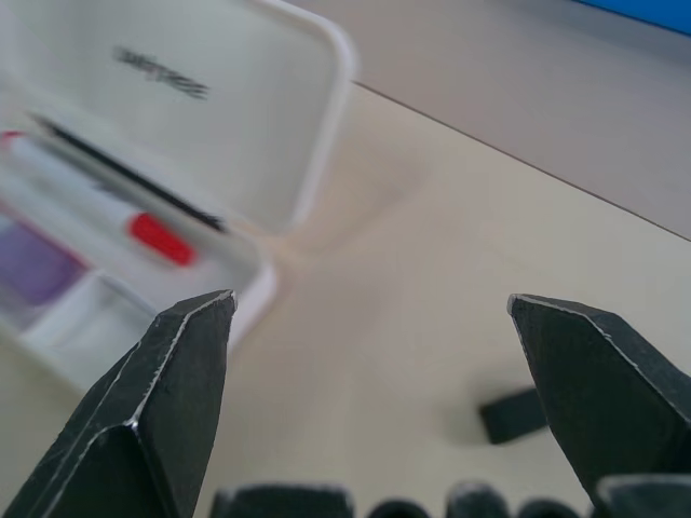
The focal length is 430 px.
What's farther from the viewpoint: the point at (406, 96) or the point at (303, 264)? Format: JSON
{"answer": "point at (406, 96)"}
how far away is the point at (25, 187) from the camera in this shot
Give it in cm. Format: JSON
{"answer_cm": 19.3}
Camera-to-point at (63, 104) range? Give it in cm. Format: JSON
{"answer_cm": 20.0}
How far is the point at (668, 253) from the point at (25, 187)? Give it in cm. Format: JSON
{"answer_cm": 29.9}
